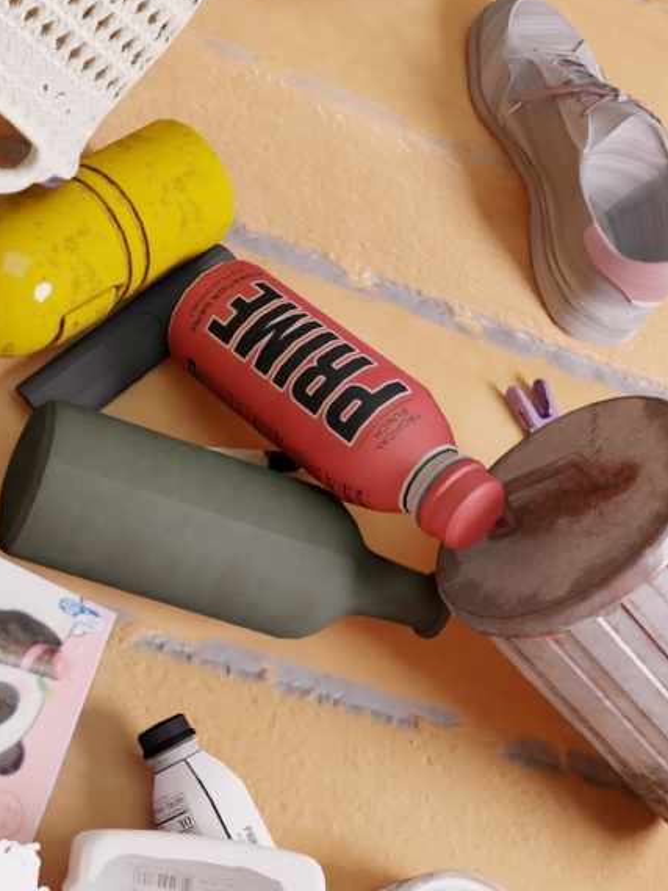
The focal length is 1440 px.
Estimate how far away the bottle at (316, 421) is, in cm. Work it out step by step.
Edges: (182, 294), (492, 525)
True size ~ 17.5 cm
Apparent size = sqrt((492 - 182)**2 + (525 - 294)**2) = 387 px
Depth = focal length * true size / apparent size = 1440 * 17.5 / 387 = 65.1 cm
